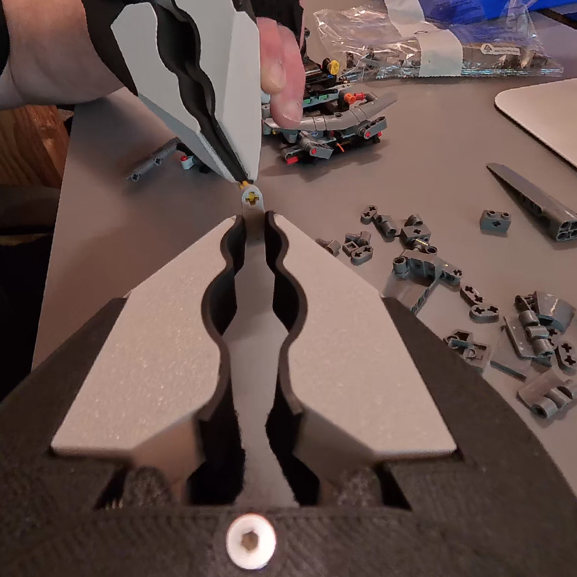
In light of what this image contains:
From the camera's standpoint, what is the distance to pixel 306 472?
185mm

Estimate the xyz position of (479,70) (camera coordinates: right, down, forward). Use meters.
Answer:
(0.187, -0.220, 0.410)

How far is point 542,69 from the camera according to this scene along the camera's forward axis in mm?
408

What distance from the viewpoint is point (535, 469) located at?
67 millimetres

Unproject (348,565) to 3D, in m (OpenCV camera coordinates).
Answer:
(0.006, 0.031, 0.051)

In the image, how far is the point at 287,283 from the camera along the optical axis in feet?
0.337

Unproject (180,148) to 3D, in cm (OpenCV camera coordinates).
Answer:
(-9.1, -11.7, 32.4)

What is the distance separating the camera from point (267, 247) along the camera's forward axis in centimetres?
12.9

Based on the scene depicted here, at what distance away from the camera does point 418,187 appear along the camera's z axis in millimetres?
308

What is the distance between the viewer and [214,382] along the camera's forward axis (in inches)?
2.93

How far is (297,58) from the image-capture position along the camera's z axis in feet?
0.630

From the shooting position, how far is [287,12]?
0.185m
